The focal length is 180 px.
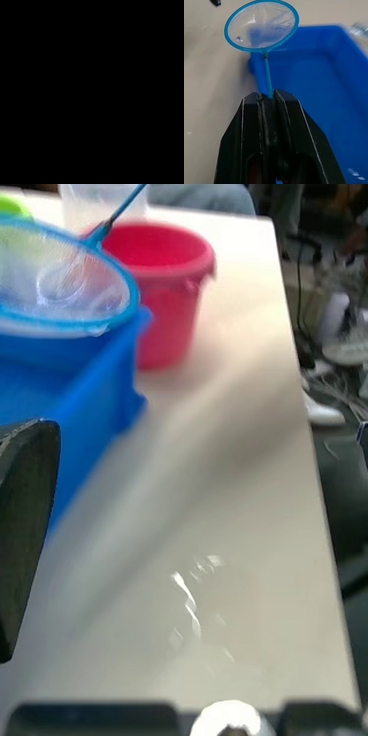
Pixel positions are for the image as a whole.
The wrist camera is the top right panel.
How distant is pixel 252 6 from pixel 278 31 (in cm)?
4.5

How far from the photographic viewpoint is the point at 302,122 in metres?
0.067

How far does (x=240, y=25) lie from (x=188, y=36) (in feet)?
1.082

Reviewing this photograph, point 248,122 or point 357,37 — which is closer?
point 248,122

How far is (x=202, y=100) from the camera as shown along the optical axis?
31.4cm

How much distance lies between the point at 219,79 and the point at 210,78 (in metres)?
0.018

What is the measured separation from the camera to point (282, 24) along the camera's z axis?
0.173 meters

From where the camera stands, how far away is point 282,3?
18.3 cm

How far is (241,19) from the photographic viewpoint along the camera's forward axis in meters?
0.183

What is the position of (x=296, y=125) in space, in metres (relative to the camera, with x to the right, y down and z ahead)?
(0.007, 0.012, 0.065)

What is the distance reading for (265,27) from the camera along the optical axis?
7.02 inches

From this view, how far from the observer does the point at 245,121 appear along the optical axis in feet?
0.214

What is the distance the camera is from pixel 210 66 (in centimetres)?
37.2

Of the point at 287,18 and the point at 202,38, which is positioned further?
the point at 202,38

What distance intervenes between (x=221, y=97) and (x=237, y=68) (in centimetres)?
8.2

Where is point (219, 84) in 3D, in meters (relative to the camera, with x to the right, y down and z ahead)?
(-0.110, -0.015, 0.342)

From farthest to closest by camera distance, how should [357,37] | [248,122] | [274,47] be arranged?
[357,37] > [274,47] > [248,122]
